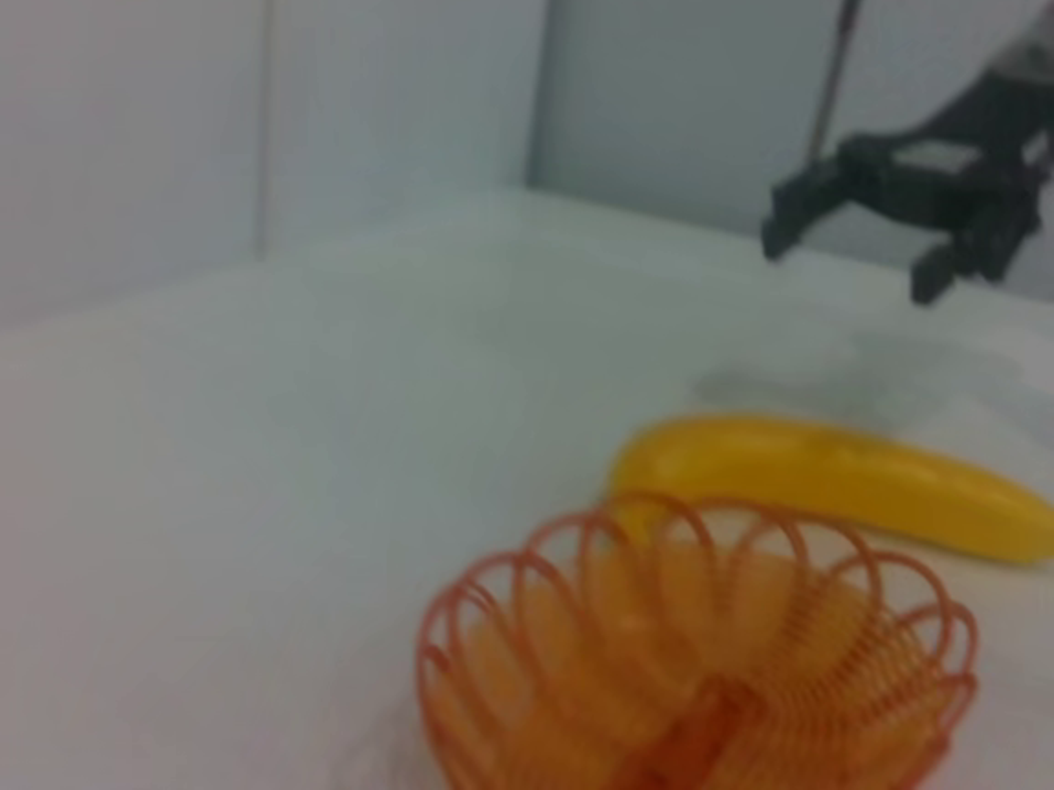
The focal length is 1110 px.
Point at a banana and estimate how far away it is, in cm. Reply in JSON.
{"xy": [807, 468], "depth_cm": 50.1}
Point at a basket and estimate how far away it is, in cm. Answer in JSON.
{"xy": [710, 653], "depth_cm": 36.1}
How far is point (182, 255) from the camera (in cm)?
70.3
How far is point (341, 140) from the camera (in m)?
0.809
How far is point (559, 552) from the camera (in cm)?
44.0
